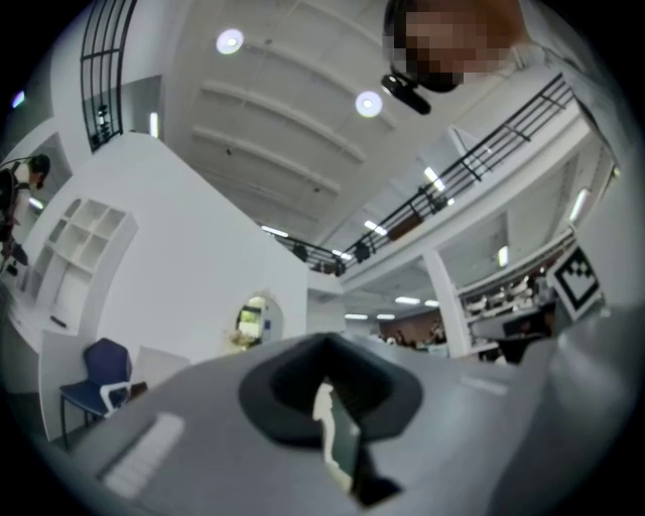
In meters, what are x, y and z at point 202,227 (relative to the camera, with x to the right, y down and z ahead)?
(-1.289, -0.333, 1.336)

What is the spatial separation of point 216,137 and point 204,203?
406.0 cm

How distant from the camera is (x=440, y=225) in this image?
2.135 meters

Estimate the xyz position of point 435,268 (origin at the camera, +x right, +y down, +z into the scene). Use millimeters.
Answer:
(1764, 156, 2090)

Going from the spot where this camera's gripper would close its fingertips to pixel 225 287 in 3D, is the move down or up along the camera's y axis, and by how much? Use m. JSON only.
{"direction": "down", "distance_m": 0.213}

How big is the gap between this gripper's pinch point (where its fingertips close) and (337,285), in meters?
3.995

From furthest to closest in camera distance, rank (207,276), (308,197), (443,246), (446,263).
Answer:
(308,197)
(446,263)
(443,246)
(207,276)

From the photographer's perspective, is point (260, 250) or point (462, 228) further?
point (462, 228)

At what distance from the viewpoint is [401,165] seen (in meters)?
3.457

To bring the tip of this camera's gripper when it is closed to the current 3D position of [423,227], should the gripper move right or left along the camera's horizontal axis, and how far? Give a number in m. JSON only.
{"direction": "right", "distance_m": 1.743}

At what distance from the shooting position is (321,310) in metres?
4.984

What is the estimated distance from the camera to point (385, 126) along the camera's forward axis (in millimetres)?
3603

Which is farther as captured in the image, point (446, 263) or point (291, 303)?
point (446, 263)

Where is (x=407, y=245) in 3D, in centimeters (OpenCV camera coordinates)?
(155.2, -24.9, 261.9)

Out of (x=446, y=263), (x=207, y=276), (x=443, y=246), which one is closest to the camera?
(x=207, y=276)

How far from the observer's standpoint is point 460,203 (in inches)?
73.29

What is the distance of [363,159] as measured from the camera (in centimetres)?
453.5

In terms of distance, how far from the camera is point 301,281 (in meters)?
1.749

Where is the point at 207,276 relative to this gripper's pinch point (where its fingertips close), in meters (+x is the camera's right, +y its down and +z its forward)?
(-1.076, 0.110, 1.073)

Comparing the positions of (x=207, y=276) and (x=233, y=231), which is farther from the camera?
(x=233, y=231)

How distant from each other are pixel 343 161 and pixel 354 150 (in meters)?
0.530

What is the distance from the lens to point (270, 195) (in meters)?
5.367

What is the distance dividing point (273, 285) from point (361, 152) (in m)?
5.036

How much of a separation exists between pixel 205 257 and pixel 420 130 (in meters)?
5.429

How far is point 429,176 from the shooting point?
4181mm

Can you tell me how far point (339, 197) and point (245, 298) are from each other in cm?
525.6

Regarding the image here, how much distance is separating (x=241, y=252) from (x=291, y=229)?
5634mm
